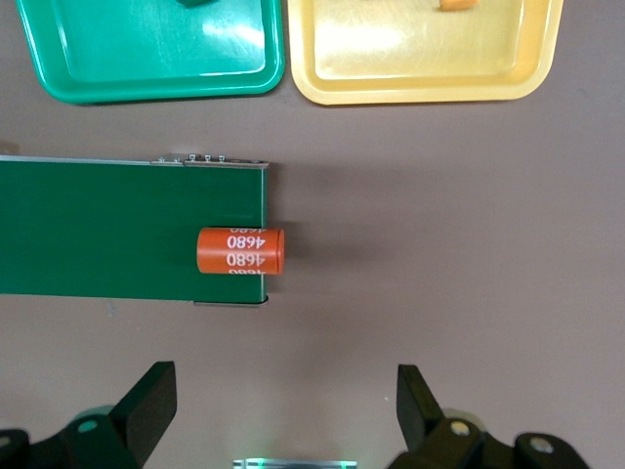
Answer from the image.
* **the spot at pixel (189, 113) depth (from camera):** 41.9cm
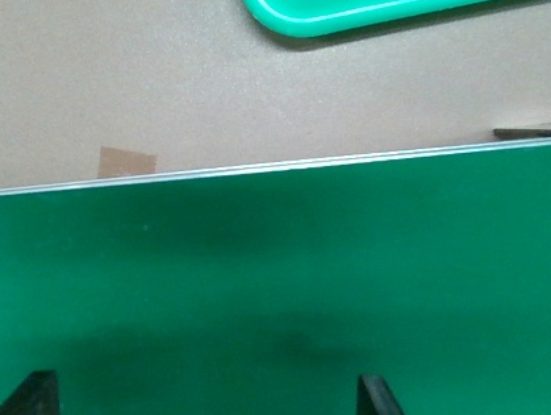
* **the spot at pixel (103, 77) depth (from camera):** 25.3cm
